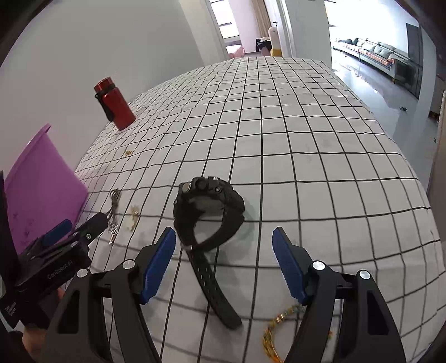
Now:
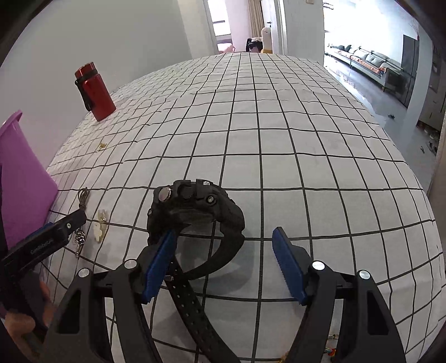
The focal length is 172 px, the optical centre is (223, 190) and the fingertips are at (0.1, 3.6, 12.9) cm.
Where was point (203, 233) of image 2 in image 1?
[216, 218]
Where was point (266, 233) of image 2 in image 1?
[264, 217]
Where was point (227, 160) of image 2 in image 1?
[235, 162]
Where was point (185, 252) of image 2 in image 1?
[202, 232]
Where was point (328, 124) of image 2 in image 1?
[324, 125]
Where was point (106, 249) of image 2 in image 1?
[137, 236]
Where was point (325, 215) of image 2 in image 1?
[313, 202]
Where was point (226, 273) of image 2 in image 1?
[232, 245]
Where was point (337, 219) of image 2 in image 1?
[324, 205]
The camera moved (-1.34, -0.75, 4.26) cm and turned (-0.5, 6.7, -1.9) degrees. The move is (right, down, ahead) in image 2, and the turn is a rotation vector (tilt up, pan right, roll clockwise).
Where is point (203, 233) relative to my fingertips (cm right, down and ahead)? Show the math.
In image 1: (216, 218)
Lens distortion: small
Corrected for the turn = (216, 218) rotated by (0.5, -6.7, 1.9) degrees = (195, 216)
Parallax in y = 216 - 233 = -17 px
Pixels from centre = 216 - 190 = 26 px
Depth = (focal length * move down - pixels from centre * move ahead) / parallax = (172 * (-0.75) - 26 * 4.26) / (-17) = (-129 - 110.76) / (-17) = -239.76 / (-17) = 14.1 cm
Right of the camera = (x - centre x) * depth / focal length = (203 - 223) * 14.1 / 172 = -1.6 cm
Down from the camera = (y - centre y) * depth / focal length = (233 - 190) * 14.1 / 172 = 3.5 cm
From the fingertips = (right, down, depth) - fingertips = (-1.6, 3.5, 14.1) - (0.1, 3.6, 12.9) = (-1.7, -0.1, 1.2) cm
Would the fingertips close on that exact spot? maybe
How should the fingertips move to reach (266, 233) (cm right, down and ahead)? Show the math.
In image 1: (264, 217)
Lens distortion: small
Corrected for the turn = (264, 217) rotated by (0.5, -6.7, 1.9) degrees = (242, 216)
Parallax in x = 242 - 266 = -24 px
Pixels from centre = 242 - 223 = 19 px
Depth = (focal length * move right - pixels from centre * move ahead) / parallax = (172 * (-1.34) - 19 * 4.26) / (-24) = (-230.48 - 80.94) / (-24) = -311.42 / (-24) = 13.0 cm
Right of the camera ~ 3.4 cm
Down from the camera ~ 3.4 cm
From the fingertips = (right, down, depth) - fingertips = (3.4, 3.4, 13.0) - (0.1, 3.6, 12.9) = (3.3, -0.2, 0.1) cm
Would the fingertips close on that exact spot? maybe
